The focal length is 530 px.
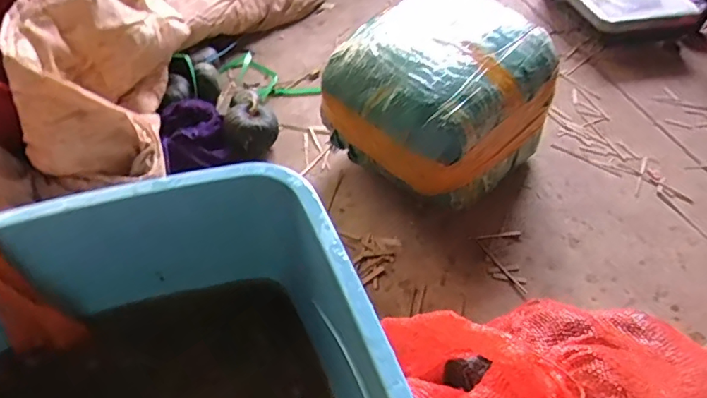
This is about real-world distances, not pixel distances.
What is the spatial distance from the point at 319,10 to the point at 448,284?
90.6cm

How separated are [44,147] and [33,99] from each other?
68 mm

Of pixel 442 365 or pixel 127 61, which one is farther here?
pixel 127 61

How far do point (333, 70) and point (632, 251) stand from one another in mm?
624

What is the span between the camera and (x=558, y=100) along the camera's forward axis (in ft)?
4.085

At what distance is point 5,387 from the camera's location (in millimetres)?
588

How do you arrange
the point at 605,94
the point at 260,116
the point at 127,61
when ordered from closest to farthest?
1. the point at 127,61
2. the point at 260,116
3. the point at 605,94

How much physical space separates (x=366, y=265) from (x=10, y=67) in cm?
60.4

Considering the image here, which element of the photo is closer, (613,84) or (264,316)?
(264,316)

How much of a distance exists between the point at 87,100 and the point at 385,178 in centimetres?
52.0

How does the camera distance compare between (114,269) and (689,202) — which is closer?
(114,269)

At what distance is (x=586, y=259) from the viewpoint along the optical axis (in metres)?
0.951

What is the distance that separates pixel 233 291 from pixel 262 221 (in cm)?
10.4

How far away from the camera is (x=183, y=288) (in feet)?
2.254

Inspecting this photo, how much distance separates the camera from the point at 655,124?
120.1 cm

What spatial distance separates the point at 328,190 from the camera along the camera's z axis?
3.472 feet

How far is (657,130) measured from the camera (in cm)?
118.5

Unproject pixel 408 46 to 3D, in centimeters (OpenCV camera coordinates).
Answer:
(9.1, -25.2, 89.9)

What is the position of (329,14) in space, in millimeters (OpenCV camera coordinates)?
(-64, -493, 1444)

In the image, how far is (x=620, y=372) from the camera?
612 mm

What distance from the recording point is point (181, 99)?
106.2cm

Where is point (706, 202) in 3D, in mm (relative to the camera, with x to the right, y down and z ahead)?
(683, 8, 1054)

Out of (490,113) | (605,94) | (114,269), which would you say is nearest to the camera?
(114,269)
